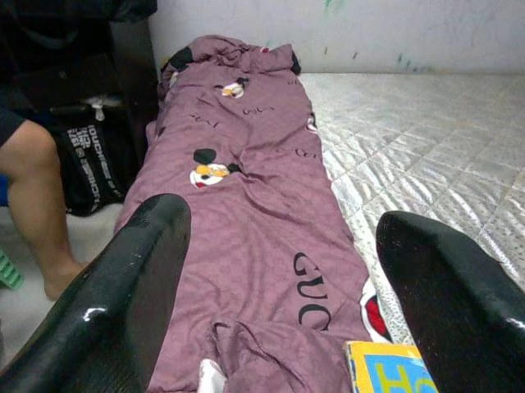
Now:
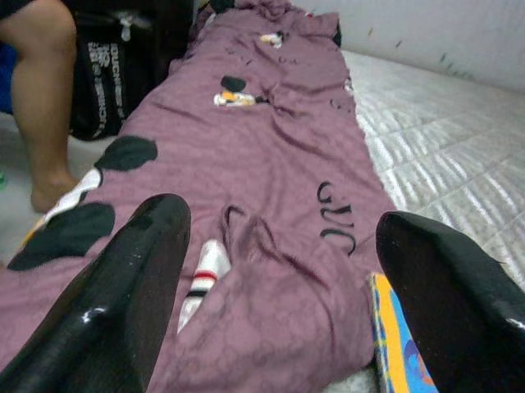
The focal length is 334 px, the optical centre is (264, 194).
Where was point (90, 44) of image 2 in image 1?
[69, 131]
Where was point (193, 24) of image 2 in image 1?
[158, 83]
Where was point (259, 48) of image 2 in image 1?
[223, 105]
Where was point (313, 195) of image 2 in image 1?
[290, 268]
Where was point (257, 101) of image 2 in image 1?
[230, 170]
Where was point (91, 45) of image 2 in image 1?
[70, 132]
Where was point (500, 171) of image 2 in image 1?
[463, 181]
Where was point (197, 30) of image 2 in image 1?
[164, 90]
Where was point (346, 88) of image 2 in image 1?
[310, 126]
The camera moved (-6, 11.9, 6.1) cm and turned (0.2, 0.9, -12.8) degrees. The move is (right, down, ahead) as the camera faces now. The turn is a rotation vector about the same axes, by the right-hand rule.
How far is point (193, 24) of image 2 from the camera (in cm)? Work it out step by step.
In image 1: (158, 83)
Lens distortion: small
With the camera's turn undone = (158, 83) rotated by (-0.2, -0.9, 12.8) degrees = (180, 62)
Shift in y = 62 − 24 = 38 px
Pixels from centre = 62 − 194 = -132 px
Depth = (focal length × move down − pixels from centre × move ahead) / shift = (334 × 11.9 − (-132) × 6.1) / 38 = (3974.6 − (-805.2)) / 38 = 4779.8 / 38 = 125.8 cm
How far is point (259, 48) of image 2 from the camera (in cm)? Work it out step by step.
In image 1: (223, 105)
Lens distortion: small
With the camera's turn undone = (223, 105) rotated by (-0.2, -0.9, 12.8) degrees = (238, 99)
Shift in y = 99 − 48 = 51 px
Pixels from centre = 99 − 194 = -95 px
Depth = (focal length × move down − pixels from centre × move ahead) / shift = (334 × 11.9 − (-95) × 6.1) / 51 = (3974.6 − (-579.5)) / 51 = 4554.1 / 51 = 89.3 cm
